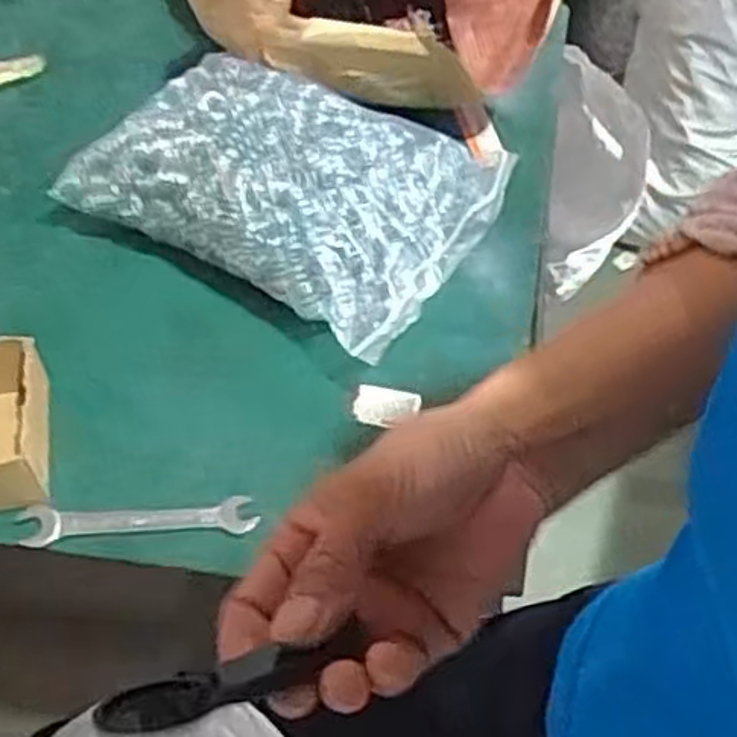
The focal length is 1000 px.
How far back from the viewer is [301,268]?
64.1 cm

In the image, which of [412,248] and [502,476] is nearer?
[502,476]

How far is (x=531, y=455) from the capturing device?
1.167 ft

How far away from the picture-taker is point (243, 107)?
662mm

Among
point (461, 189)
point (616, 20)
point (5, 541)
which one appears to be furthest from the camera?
point (616, 20)

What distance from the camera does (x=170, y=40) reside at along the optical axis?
85.1 centimetres

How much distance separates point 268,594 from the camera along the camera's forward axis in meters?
0.348

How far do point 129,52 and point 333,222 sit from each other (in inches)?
11.95

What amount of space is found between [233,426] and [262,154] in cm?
17.6

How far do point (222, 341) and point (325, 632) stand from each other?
39.0 centimetres

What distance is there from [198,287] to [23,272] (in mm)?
117

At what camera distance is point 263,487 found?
1.991ft

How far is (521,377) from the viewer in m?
0.368

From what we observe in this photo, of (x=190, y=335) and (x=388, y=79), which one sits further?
(x=388, y=79)

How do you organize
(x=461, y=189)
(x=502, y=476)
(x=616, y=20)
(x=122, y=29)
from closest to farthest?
1. (x=502, y=476)
2. (x=461, y=189)
3. (x=122, y=29)
4. (x=616, y=20)

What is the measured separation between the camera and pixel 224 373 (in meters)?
0.659

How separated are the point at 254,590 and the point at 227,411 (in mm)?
301

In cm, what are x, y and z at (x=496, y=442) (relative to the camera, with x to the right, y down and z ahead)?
(4.5, 2.6, 35.1)

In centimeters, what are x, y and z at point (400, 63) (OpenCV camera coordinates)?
(2.4, -22.3, 73.7)

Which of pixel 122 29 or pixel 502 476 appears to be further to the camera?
pixel 122 29

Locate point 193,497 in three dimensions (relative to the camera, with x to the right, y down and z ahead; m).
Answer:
(-0.104, 0.077, 0.602)

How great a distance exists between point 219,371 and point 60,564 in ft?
0.520

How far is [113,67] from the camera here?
826mm
